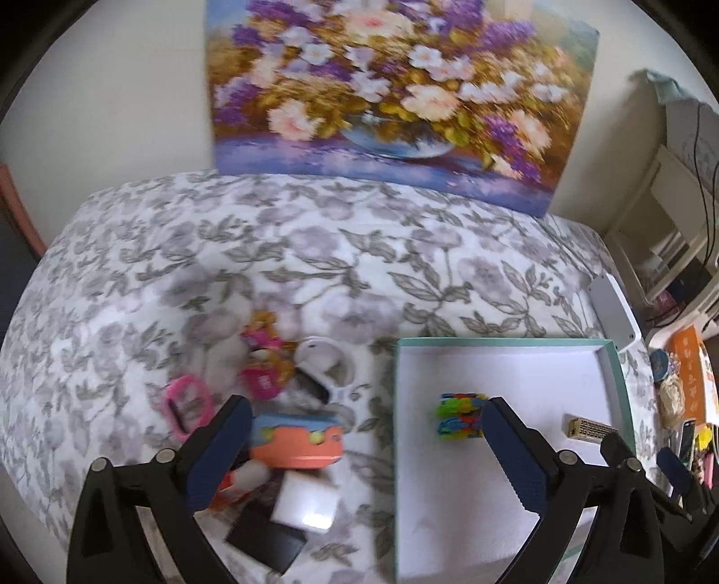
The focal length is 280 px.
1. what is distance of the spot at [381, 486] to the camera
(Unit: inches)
7.7 inches
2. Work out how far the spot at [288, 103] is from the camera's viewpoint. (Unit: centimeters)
30.8 centimeters
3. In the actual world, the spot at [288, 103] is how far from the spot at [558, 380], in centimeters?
51.2 centimeters
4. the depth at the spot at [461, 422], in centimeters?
19.1 centimeters
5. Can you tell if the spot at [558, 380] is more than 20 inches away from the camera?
No
